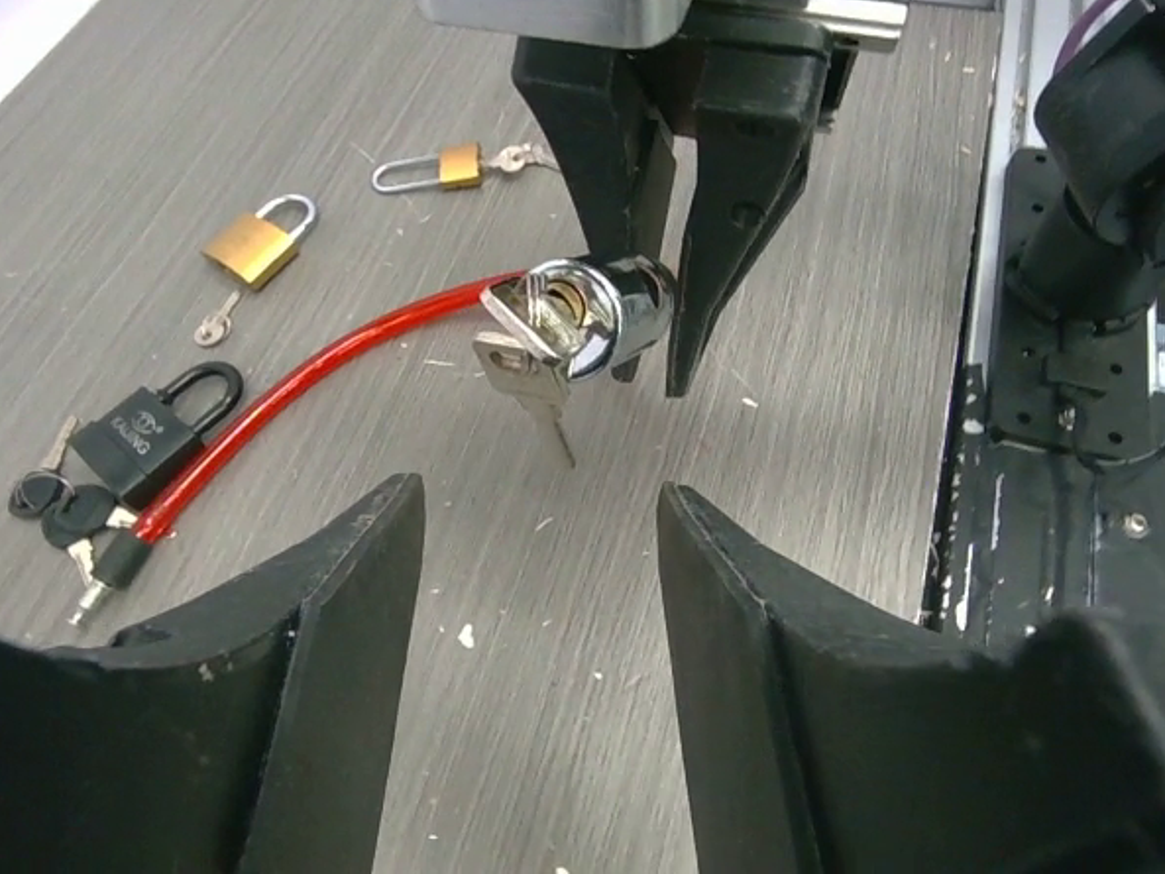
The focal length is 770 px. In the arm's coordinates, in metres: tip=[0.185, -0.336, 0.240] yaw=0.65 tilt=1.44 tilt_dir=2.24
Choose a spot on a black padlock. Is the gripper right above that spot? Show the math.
Black padlock: pixel (140, 446)
Where the gripper would land: (597, 713)
Gap right in the image ≈ -0.232 m
Gap up in the image ≈ 0.126 m
Image right, in the arm's axes = (cos(yaw), sin(yaw)) = (cos(0.65), sin(0.65)) = (0.796, 0.605)
Image up, in the arm's axes = (-sin(yaw), cos(yaw)) = (-0.605, 0.796)
Move = gap right × image right + gap up × image up = -0.232 × (0.796, 0.605) + 0.126 × (-0.605, 0.796) = (-0.261, -0.040) m
Goal = tip + move = (0.185, -0.336) + (-0.261, -0.040) = (-0.076, -0.376) m
Distance to move = √((-0.261)² + (-0.040)²) = 0.264 m
Lined up (within 0.02 m)? 0.264 ≥ 0.02, so no
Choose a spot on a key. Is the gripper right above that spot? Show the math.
Key: pixel (523, 378)
Where the gripper would land: (597, 713)
Gap right in the image ≈ -0.001 m
Gap up in the image ≈ 0.021 m
Image right, in the arm's axes = (cos(yaw), sin(yaw)) = (cos(0.65), sin(0.65)) = (0.796, 0.605)
Image up, in the arm's axes = (-sin(yaw), cos(yaw)) = (-0.605, 0.796)
Move = gap right × image right + gap up × image up = -0.001 × (0.796, 0.605) + 0.021 × (-0.605, 0.796) = (-0.014, 0.016) m
Goal = tip + move = (0.185, -0.336) + (-0.014, 0.016) = (0.171, -0.320) m
Distance to move = √((-0.014)² + 0.016²) = 0.021 m
Lined up (within 0.02 m)? 0.021 ≥ 0.02, so no
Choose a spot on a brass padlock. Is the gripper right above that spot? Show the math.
Brass padlock: pixel (254, 250)
Where the gripper would land: (597, 713)
Gap right in the image ≈ -0.201 m
Gap up in the image ≈ 0.263 m
Image right, in the arm's axes = (cos(yaw), sin(yaw)) = (cos(0.65), sin(0.65)) = (0.796, 0.605)
Image up, in the arm's axes = (-sin(yaw), cos(yaw)) = (-0.605, 0.796)
Move = gap right × image right + gap up × image up = -0.201 × (0.796, 0.605) + 0.263 × (-0.605, 0.796) = (-0.319, 0.088) m
Goal = tip + move = (0.185, -0.336) + (-0.319, 0.088) = (-0.134, -0.248) m
Distance to move = √((-0.319)² + 0.088²) = 0.331 m
Lined up (within 0.02 m)? 0.331 ≥ 0.02, so no
